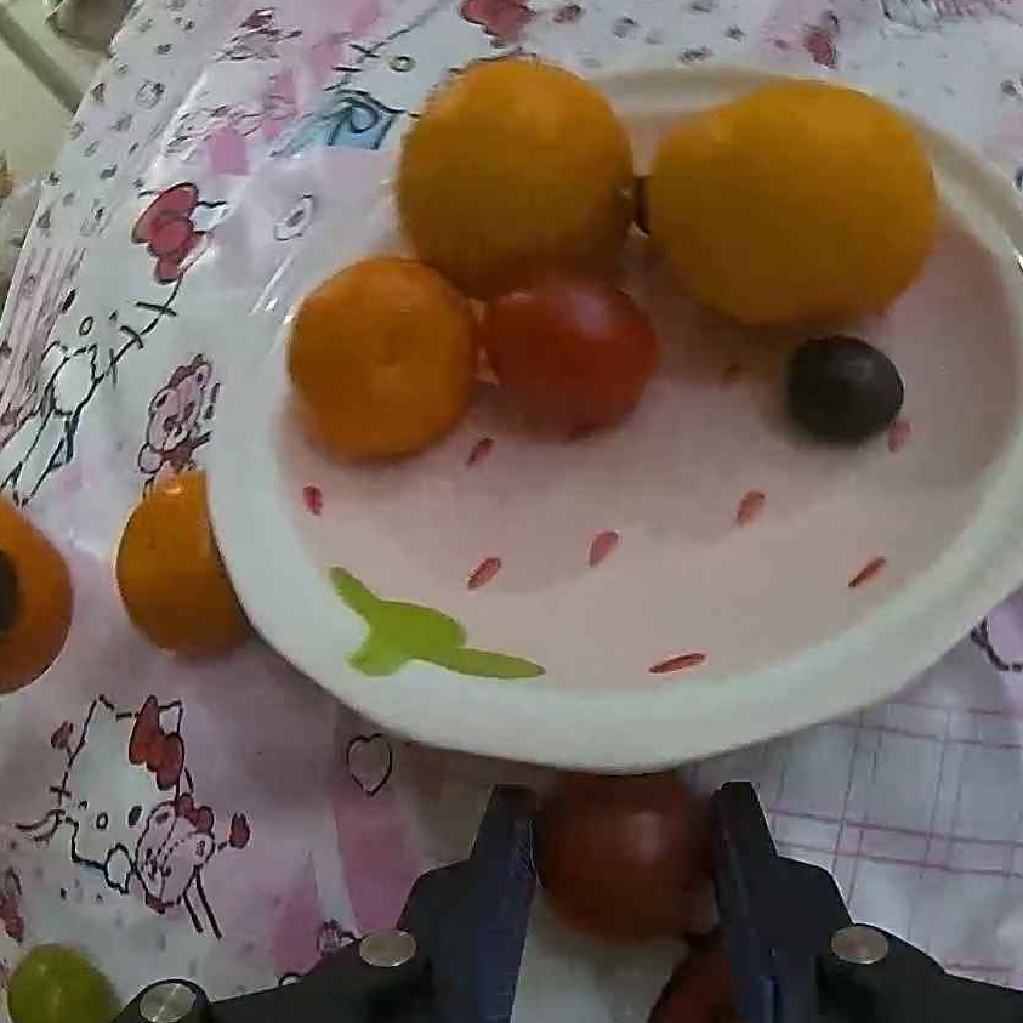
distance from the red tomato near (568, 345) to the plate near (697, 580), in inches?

2.2 inches or so.

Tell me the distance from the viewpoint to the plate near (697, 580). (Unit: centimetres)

Maybe 14.5 centimetres.

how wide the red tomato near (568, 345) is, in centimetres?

Close to 3.3 centimetres.

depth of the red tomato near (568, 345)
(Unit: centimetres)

The camera is 14.7 centimetres from the red tomato near (568, 345).

